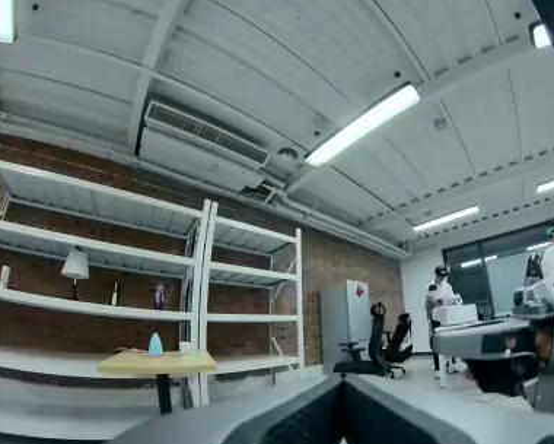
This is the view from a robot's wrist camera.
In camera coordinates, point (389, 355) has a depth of 2.5 meters.
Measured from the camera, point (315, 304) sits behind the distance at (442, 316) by 1.0 meters.
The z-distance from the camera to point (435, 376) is 2.1 meters.
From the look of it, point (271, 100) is 2.1 meters from the camera.
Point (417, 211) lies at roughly 3.2 meters from the camera.
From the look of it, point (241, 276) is 2.3 meters from the camera.
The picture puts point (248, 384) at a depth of 2.1 meters.
